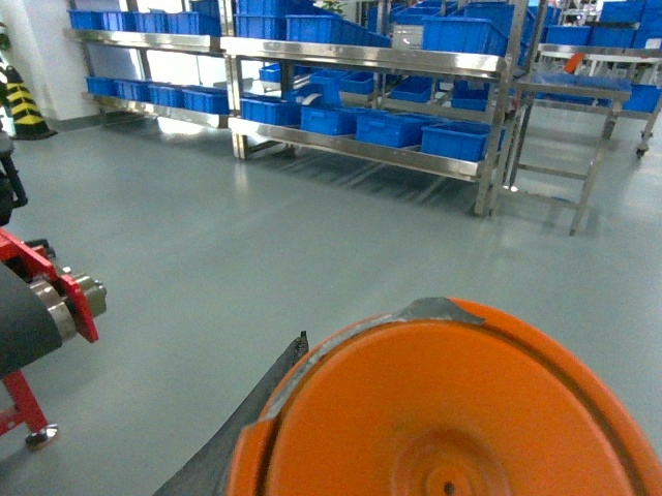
The vector from the round orange plastic cap at (465, 414) to the spot at (304, 33) has a length of two hundred eighty centimetres.
The Euclidean distance from the spot at (341, 390) to the spot at (483, 409) measures three centimetres.
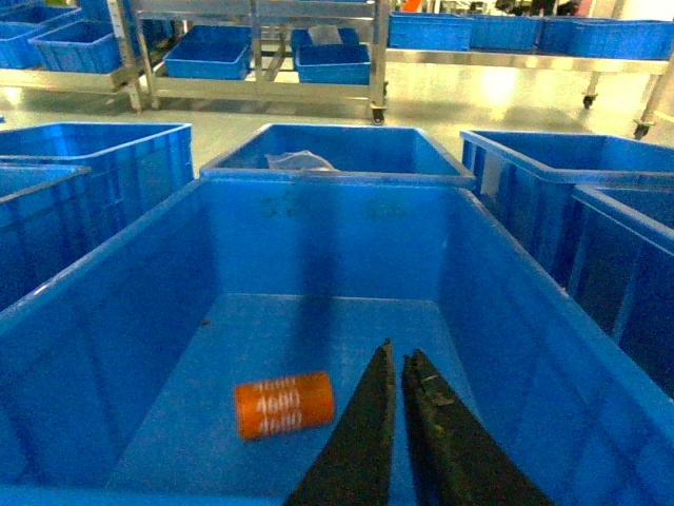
The vector from the spot at (96, 196) to the orange cap at (283, 405) has a length of forty-three centimetres.
The Euclidean distance from the spot at (147, 158) to the spot at (215, 295) measures thirty-six centimetres.
